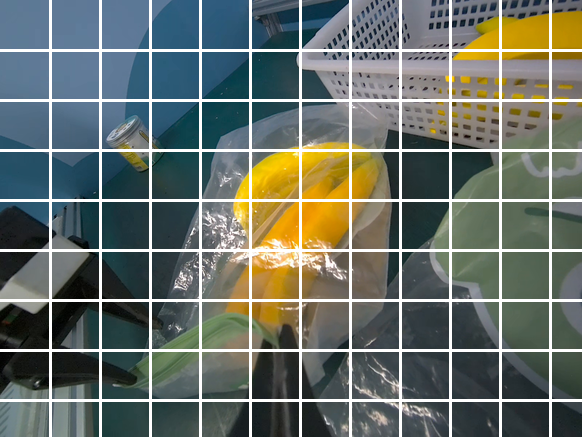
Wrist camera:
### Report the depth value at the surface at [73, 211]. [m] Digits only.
0.557

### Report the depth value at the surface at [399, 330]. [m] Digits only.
0.186

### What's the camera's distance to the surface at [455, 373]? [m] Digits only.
0.165

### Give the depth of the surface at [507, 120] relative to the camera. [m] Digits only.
0.207

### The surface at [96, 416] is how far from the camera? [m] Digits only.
0.246

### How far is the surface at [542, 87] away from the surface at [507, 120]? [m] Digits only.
0.037

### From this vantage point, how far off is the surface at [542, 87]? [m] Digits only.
0.172

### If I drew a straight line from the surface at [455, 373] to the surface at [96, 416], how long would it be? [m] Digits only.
0.330

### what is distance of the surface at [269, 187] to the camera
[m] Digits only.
0.228

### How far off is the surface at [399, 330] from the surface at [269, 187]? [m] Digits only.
0.148

